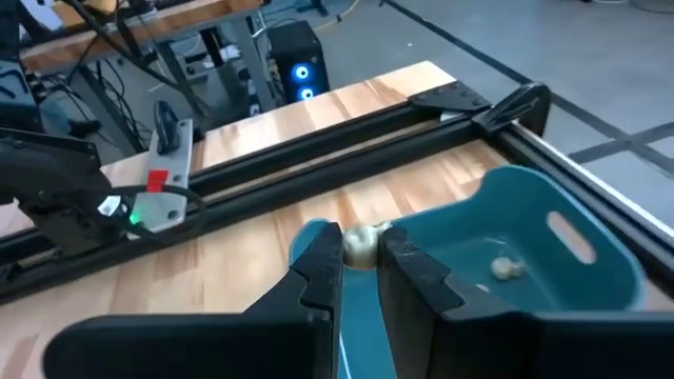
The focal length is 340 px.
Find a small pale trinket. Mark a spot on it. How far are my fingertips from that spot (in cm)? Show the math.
Where the fingertips would meet: at (368, 246), depth ≈ 10.9 cm
Small pale trinket: at (359, 245), depth ≈ 10.6 cm
Ahead = object depth − fingertip depth = 10.6 − 10.9 = -0.3 cm
Right of the fingertips ≈ -0.3 cm
Down from the fingertips ≈ -0.1 cm
Total distance = √(ahead² + right² + down²) = √((-0.3)² + (-0.3)² + (-0.1)²) = 0.4 cm
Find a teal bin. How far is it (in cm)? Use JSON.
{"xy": [590, 227], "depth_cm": 17.1}
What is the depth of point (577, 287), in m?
0.183
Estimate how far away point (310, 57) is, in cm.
170.3
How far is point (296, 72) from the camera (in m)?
1.718
